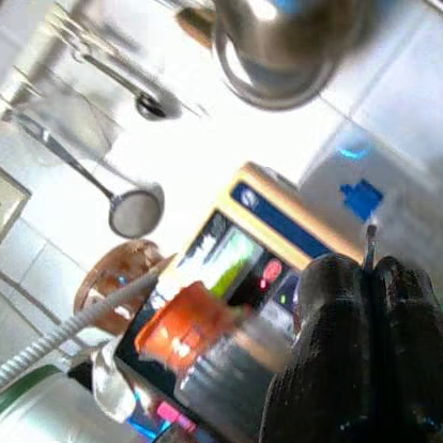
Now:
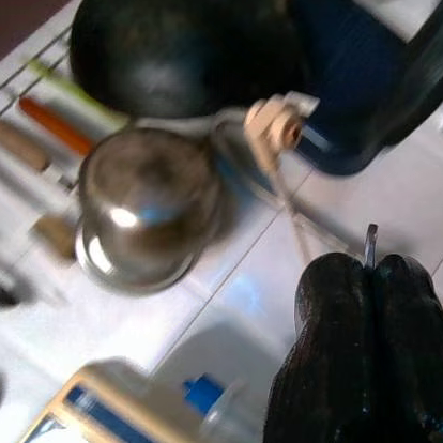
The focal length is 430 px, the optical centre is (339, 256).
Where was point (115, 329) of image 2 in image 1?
[255, 145]
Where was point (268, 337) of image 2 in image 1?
[414, 161]
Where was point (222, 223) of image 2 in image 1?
[364, 23]
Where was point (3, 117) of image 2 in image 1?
out of view
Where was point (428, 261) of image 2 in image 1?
out of view
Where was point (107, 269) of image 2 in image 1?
[244, 79]
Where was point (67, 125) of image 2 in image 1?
out of view
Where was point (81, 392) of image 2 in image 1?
[242, 190]
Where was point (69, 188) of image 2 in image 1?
out of view
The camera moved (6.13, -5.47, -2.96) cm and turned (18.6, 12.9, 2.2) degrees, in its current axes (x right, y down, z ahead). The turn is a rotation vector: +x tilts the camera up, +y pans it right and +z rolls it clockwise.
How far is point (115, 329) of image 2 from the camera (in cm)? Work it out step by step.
Same point in image 1: (255, 145)
Lens distortion: small
With the camera's turn undone = (255, 145) rotated by (-18.6, -12.9, -2.2) degrees = (150, 290)
Parallax in y = 290 - 329 = -39 px
Pixels from centre = 290 - 256 = 34 px
Depth = (focal length · move down - pixels from centre · move ahead) / parallax = (430 · (-5.47) - 34 · (-2.96)) / (-39) = (-2352.1 - (-100.64)) / (-39) = -2251.46 / (-39) = 57.7 cm
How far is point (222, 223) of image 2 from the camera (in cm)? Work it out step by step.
Same point in image 1: (364, 23)
Lens distortion: small
With the camera's turn undone = (364, 23) rotated by (-18.6, -12.9, -2.2) degrees = (263, 181)
Parallax in y = 181 - 223 = -42 px
Pixels from centre = 181 - 256 = -75 px
Depth = (focal length · move down - pixels from centre · move ahead) / parallax = (430 · (-5.47) - (-75) · (-2.96)) / (-42) = (-2352.1 - 222) / (-42) = -2574.1 / (-42) = 61.3 cm
